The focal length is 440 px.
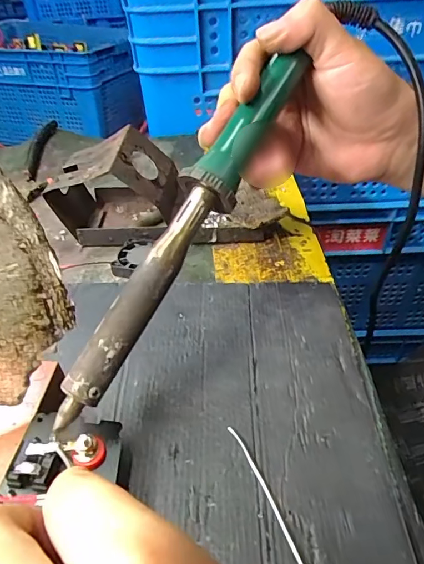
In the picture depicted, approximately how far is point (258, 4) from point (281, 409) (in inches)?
17.15

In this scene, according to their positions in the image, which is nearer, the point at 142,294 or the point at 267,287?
the point at 142,294

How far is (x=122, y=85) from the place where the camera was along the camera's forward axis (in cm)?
134.3

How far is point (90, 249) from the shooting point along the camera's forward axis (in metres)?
0.383

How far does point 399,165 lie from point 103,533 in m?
0.261

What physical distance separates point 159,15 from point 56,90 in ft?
3.001

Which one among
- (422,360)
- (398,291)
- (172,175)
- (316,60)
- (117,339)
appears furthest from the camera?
(398,291)

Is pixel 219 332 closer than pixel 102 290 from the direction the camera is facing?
Yes

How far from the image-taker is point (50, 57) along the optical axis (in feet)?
4.004

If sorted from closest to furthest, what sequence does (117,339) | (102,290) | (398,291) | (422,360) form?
(117,339)
(102,290)
(422,360)
(398,291)

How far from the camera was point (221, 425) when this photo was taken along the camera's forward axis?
250 millimetres

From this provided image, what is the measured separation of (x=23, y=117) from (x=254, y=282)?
1.370m

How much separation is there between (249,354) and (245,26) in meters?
0.398

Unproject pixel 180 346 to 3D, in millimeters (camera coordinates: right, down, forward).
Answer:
(-21, 43, 293)

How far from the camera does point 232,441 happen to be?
0.795ft

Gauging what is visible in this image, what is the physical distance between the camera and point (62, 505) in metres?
0.129

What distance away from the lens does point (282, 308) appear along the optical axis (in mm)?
314

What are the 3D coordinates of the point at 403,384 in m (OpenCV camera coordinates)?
(0.181, 0.097, 0.416)

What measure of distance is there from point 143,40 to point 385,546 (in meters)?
0.524

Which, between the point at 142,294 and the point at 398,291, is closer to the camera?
the point at 142,294

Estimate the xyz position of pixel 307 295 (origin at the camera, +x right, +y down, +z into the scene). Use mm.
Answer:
(70, 10, 323)

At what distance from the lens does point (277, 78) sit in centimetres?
24.4

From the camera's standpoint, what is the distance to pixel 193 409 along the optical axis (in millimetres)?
258
